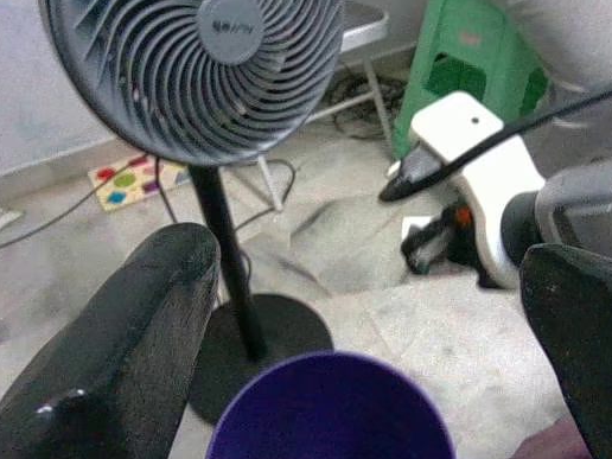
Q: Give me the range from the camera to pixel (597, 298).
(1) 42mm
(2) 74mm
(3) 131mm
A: (2)
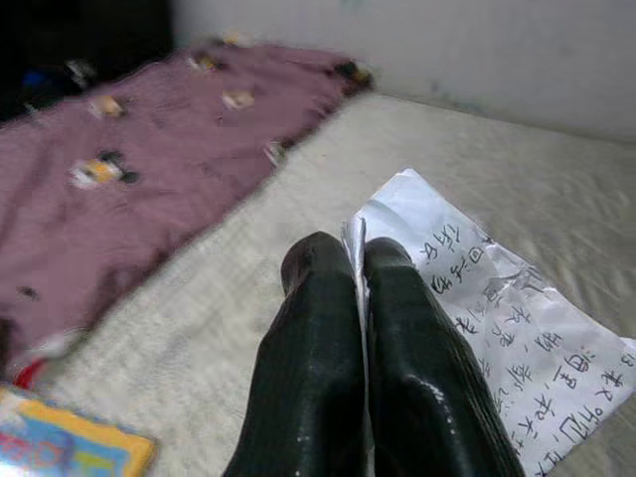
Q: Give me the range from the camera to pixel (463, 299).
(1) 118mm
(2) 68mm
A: (1)
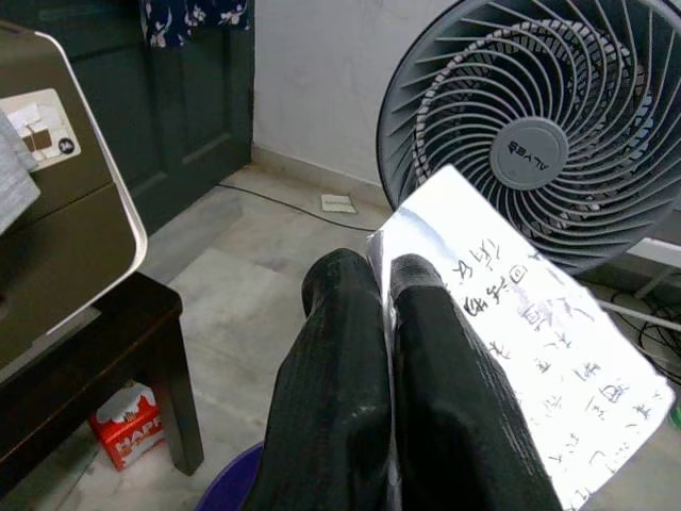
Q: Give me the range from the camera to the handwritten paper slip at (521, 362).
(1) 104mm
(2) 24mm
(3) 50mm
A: (1)
